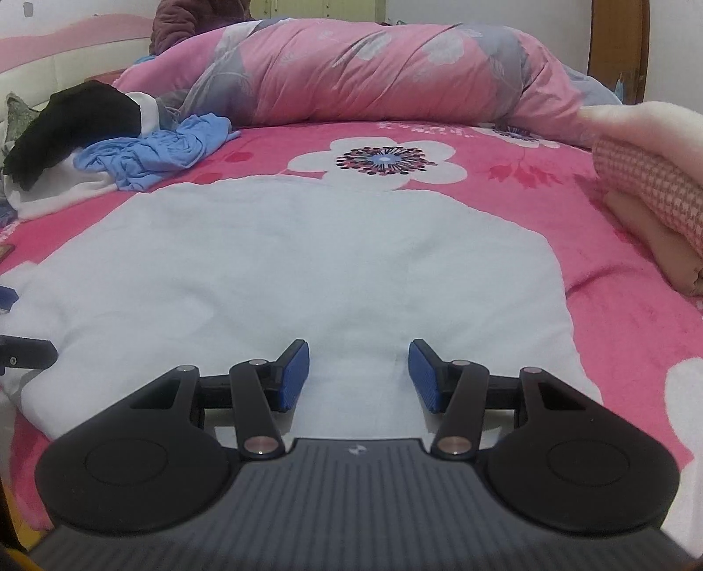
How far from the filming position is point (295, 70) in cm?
54.6

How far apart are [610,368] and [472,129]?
615 millimetres

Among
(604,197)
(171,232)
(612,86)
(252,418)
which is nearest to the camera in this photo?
(252,418)

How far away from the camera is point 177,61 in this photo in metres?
0.525

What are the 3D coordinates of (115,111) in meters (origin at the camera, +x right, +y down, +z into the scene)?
(-0.426, -0.289, 0.410)

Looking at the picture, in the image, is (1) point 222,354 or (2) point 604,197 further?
(2) point 604,197

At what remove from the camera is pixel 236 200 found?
254mm

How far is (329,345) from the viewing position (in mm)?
146

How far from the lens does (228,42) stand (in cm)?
53.8

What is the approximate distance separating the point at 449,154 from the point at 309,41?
0.381 meters

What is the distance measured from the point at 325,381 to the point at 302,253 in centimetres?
9.5

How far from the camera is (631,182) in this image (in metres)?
0.288

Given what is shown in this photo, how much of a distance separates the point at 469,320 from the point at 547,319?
4.4 cm

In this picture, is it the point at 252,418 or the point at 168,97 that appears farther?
the point at 168,97

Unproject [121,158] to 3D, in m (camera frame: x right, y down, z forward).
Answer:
(-0.363, -0.180, 0.390)

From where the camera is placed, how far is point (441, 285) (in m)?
0.176

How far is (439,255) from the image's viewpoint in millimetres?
212

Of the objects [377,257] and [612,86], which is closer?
[377,257]

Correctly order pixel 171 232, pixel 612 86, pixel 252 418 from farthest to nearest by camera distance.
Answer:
pixel 612 86 > pixel 171 232 > pixel 252 418

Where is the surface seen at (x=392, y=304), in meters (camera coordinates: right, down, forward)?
(0.017, 0.015, 0.165)

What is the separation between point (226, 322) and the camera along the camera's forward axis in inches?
6.15

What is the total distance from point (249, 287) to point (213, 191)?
0.153m

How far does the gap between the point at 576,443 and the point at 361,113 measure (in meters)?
0.679
